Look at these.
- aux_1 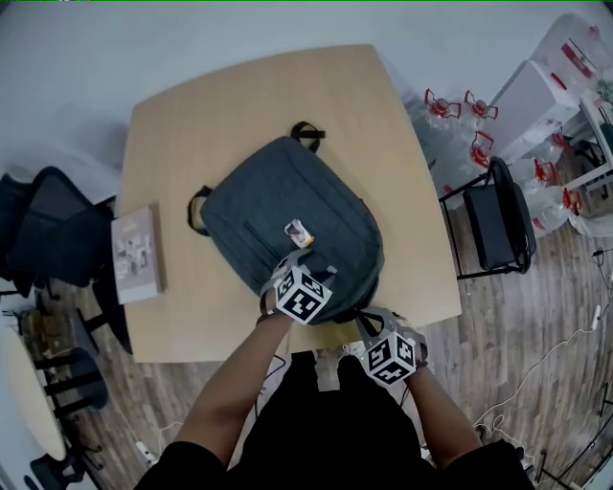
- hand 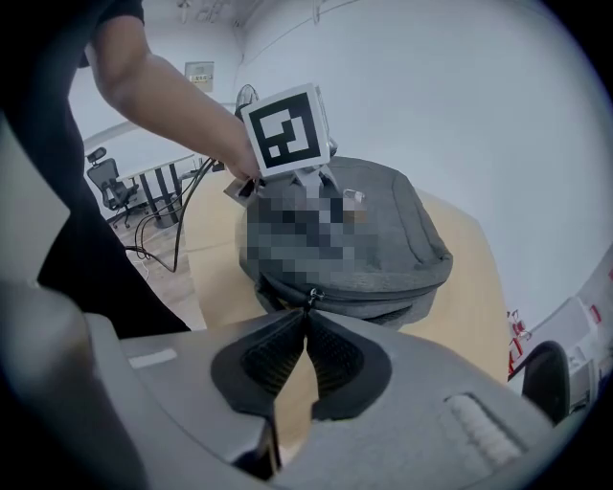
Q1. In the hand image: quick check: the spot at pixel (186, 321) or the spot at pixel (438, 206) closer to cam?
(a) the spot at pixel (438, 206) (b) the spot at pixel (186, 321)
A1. a

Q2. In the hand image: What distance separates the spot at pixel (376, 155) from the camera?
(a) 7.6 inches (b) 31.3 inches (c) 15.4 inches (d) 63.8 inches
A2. b

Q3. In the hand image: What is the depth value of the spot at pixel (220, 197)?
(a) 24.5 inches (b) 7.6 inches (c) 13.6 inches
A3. c

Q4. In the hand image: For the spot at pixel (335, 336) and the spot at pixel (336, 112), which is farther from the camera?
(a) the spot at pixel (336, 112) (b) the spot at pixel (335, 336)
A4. a

